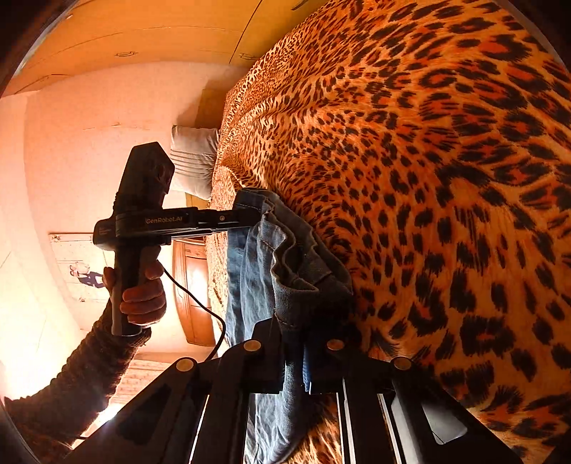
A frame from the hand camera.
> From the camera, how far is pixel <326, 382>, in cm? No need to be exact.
About 6 cm from the camera.
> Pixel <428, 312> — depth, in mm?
It's roughly 62 mm from the lens.
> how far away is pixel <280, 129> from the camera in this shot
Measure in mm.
I'd estimate 208 mm.
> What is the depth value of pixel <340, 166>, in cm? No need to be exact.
Approximately 12 cm.
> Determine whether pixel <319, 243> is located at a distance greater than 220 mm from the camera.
No.
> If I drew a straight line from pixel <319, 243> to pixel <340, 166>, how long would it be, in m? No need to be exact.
Close to 0.05 m.
